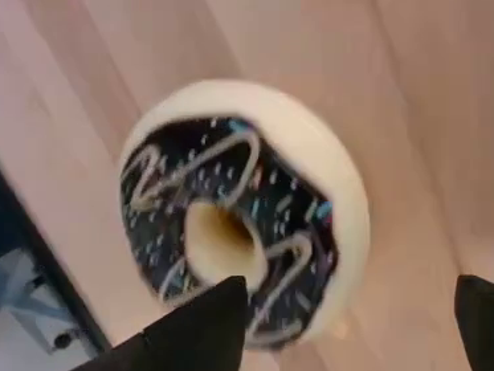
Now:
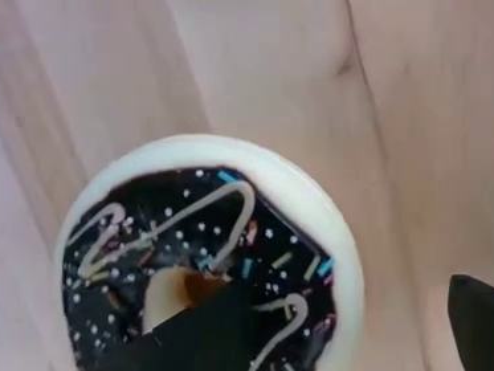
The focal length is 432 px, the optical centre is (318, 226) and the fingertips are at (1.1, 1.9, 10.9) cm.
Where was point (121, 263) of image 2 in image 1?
[160, 197]
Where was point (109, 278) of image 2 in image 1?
[153, 209]
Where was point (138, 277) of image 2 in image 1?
[175, 209]
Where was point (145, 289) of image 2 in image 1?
[183, 218]
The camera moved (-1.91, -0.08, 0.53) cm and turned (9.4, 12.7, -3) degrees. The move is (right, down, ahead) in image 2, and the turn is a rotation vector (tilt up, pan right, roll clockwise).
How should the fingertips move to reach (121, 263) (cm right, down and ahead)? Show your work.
Same point in image 1: (160, 197)
Lens distortion: small
Corrected for the turn = (160, 197) rotated by (-9.4, -12.7, 3) degrees = (39, 257)
Parallax in x = 39 − 121 = -82 px
Pixels from centre = 39 − 318 = -279 px
Depth = (focal length × move right − pixels from centre × move ahead) ÷ parallax = (432 × (-1.91) − (-279) × 0.53) ÷ (-82) = (-825.12 − (-147.87)) ÷ (-82) = -677.25 ÷ (-82) = 8.3 cm
Right of the camera = (x − centre x) × depth ÷ focal length = (121 − 318) × 8.3 ÷ 432 = -3.8 cm
Down from the camera = (y − centre y) × depth ÷ focal length = (263 − 226) × 8.3 ÷ 432 = 0.7 cm
Offset = (right, down, depth) − fingertips = (-3.8, 0.7, 8.3) − (1.1, 1.9, 10.9) = (-4.9, -1.2, -2.6) cm
If I closed now, would that point be between the fingertips? no
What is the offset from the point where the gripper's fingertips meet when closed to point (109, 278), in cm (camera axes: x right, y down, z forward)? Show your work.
Same point in image 1: (153, 209)
Lens distortion: small
Corrected for the turn = (153, 209) rotated by (-9.4, -12.7, 3) degrees = (29, 270)
Parallax in x = 29 − 109 = -80 px
Pixels from centre = 29 − 318 = -289 px
Depth = (focal length × move right − pixels from centre × move ahead) ÷ parallax = (432 × (-1.91) − (-289) × 0.53) ÷ (-80) = (-825.12 − (-153.17)) ÷ (-80) = -671.95 ÷ (-80) = 8.4 cm
Right of the camera = (x − centre x) × depth ÷ focal length = (109 − 318) × 8.4 ÷ 432 = -4.1 cm
Down from the camera = (y − centre y) × depth ÷ focal length = (278 − 226) × 8.4 ÷ 432 = 1.0 cm
Offset = (right, down, depth) − fingertips = (-4.1, 1.0, 8.4) − (1.1, 1.9, 10.9) = (-5.2, -0.9, -2.5) cm
If I closed now, would that point be between the fingertips? no
